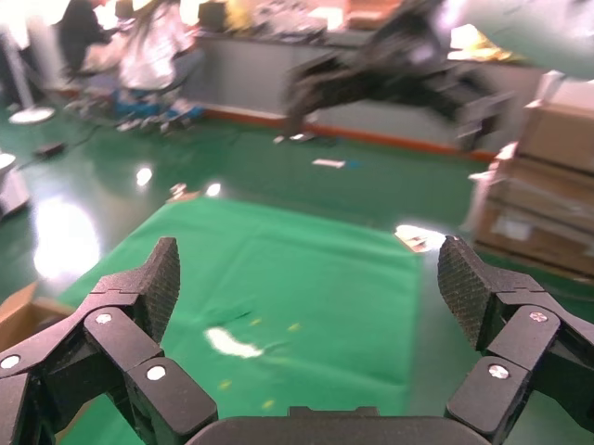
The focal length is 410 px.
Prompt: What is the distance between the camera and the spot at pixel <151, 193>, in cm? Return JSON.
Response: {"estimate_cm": 244.9}

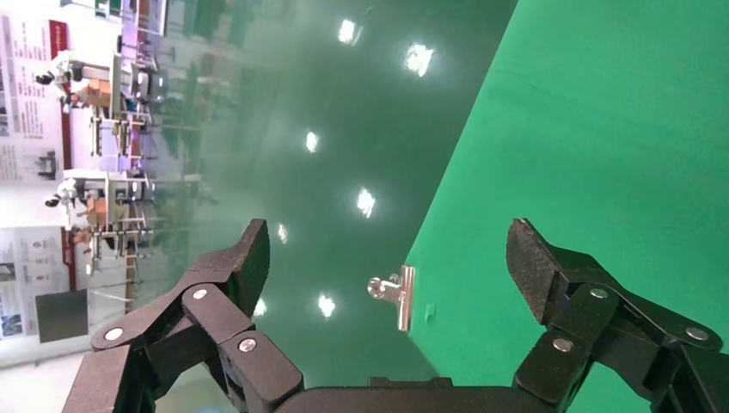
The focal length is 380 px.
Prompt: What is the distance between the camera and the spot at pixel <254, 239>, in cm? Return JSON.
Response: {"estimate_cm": 13.7}

